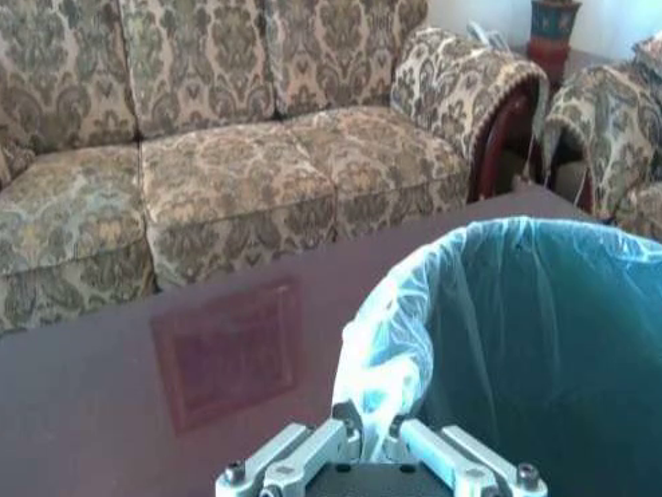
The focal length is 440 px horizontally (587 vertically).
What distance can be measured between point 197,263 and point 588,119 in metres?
1.305

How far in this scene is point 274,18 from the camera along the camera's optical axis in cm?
176.3

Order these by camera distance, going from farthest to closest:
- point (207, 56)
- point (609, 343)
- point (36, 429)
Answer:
point (207, 56) → point (36, 429) → point (609, 343)

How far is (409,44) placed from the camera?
77.06 inches

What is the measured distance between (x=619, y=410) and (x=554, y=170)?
5.025 feet

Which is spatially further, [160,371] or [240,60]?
[240,60]

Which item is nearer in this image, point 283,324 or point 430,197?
point 283,324

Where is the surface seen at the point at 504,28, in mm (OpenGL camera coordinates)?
(1030, 978, -2588)

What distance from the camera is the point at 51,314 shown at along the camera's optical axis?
3.777 feet

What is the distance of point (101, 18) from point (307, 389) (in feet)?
4.495

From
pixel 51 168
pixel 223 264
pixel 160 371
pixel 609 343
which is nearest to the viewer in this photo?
pixel 609 343

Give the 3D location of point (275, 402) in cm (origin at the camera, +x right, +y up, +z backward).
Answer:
(-8.8, -18.2, -68.5)

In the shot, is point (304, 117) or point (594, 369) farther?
point (304, 117)

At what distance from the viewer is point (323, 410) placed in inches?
26.42

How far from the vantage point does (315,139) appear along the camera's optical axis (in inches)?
64.66

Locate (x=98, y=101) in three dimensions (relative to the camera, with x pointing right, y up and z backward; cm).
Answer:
(-82.3, 39.1, -157.5)

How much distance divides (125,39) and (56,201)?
579 millimetres

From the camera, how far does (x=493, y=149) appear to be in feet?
5.244

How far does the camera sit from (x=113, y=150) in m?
1.560

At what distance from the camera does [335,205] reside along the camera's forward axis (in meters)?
1.388

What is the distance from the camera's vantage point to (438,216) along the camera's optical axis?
3.776 ft

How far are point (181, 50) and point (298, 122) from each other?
47.4 cm

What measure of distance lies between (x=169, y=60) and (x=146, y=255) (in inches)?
27.05
